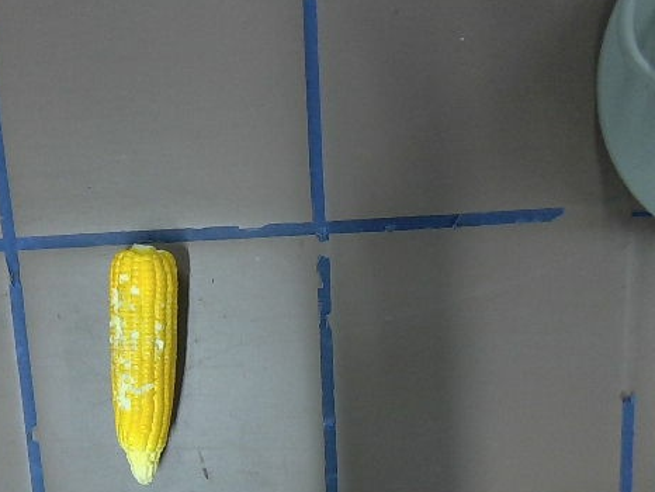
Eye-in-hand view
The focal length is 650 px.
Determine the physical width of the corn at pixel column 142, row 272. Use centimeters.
4.5 centimeters
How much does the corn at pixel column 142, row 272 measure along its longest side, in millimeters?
181 millimeters
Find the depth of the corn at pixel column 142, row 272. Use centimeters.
45.8 centimeters
